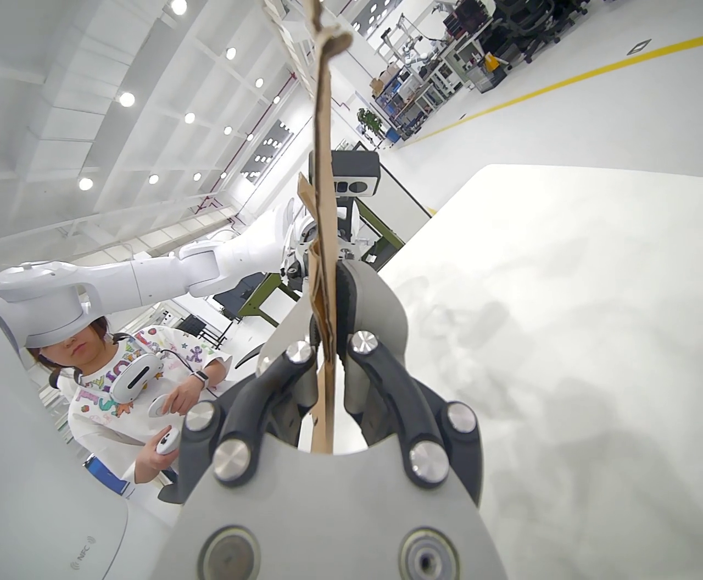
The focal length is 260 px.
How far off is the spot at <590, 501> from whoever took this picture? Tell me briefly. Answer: Close to 0.143 m.
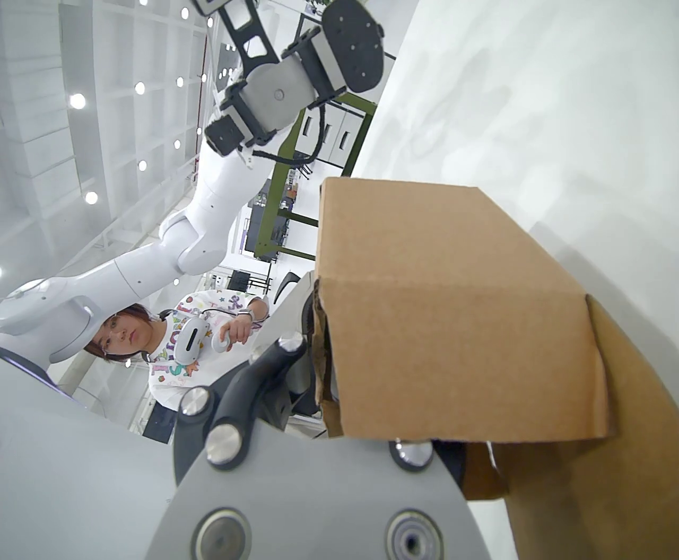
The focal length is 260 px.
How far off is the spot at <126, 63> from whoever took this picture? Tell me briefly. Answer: Close to 3.788 m.
